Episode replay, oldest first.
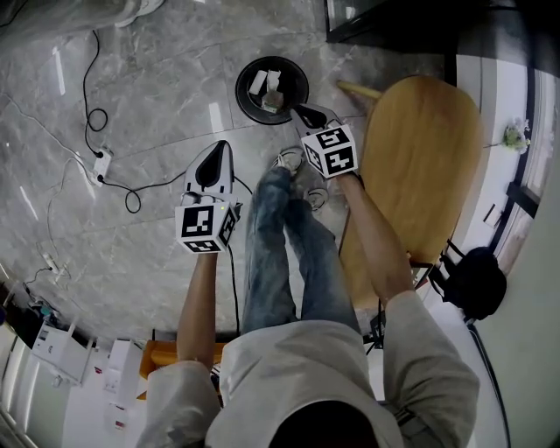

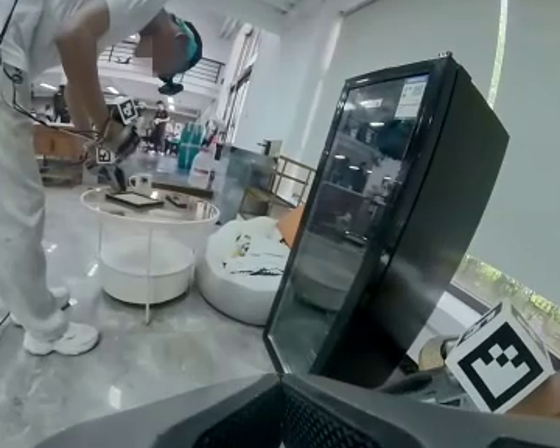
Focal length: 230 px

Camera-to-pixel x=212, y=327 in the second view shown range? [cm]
about 91.2 cm

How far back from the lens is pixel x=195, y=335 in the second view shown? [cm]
about 83.7 cm

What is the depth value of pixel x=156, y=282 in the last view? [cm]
about 86.1 cm

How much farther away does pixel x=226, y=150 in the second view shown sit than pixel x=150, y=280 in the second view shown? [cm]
about 152.3 cm

